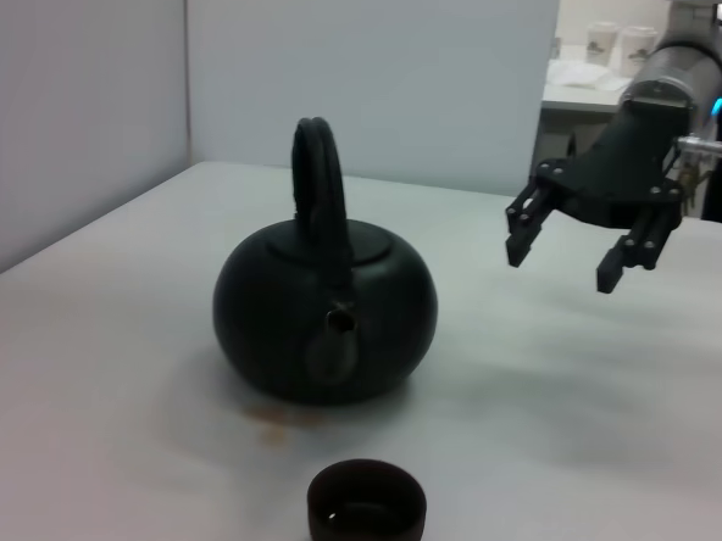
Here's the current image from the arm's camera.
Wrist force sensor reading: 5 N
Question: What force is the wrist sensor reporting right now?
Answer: The wrist force sensor reads 5 N.

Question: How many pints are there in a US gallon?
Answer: Eight pints

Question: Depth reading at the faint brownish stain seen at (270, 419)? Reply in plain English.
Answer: Seen from the camera, the faint brownish stain seen at (270, 419) lies at a depth of 41.4cm.

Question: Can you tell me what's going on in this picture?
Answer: A round black kettle sits on a white table behind a small dark cup, with a robot arm's black gripper reaching in from the right.

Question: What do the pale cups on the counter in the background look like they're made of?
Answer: They look like they're made of paper.

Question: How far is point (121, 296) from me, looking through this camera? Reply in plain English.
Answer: Measured from the camera, point (121, 296) is 54.3cm away.

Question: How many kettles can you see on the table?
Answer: Just one

